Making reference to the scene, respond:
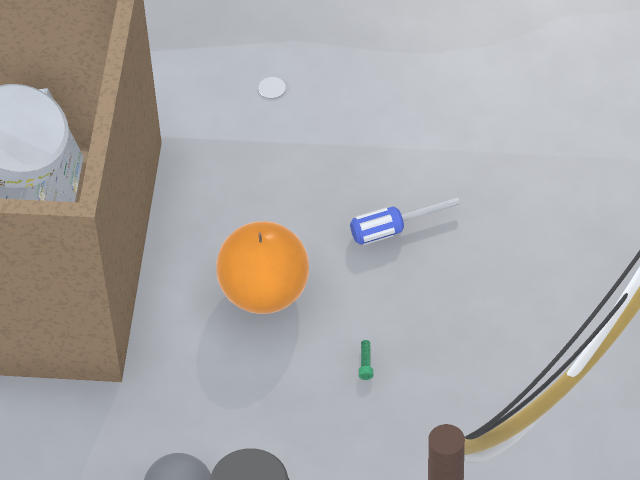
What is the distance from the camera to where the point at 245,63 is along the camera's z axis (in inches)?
89.34

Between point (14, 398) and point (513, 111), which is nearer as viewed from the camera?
point (14, 398)

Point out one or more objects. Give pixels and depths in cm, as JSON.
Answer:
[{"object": "screwdriver", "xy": [389, 221], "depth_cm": 212.2}, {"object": "bolt", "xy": [365, 362], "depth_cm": 204.9}]

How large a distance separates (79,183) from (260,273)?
0.230 m

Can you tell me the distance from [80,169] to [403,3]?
35.3 cm

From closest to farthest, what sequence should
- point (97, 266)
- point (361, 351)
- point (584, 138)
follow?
1. point (97, 266)
2. point (361, 351)
3. point (584, 138)

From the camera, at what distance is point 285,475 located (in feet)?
6.165

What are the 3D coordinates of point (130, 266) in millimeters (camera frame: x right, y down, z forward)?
(-158, 22, 2071)

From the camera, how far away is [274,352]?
2.069 metres

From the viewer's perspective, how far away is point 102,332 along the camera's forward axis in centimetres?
200.1

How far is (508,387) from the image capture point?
204.0 centimetres

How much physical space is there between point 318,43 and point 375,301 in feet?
0.985

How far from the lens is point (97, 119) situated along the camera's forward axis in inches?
76.47

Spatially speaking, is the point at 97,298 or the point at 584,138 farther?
the point at 584,138

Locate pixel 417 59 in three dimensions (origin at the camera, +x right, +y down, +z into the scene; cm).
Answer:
(8.9, -16.5, 226.6)

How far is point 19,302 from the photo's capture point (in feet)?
6.491

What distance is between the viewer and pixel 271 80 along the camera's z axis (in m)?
2.253

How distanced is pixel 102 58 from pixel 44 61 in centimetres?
5.1
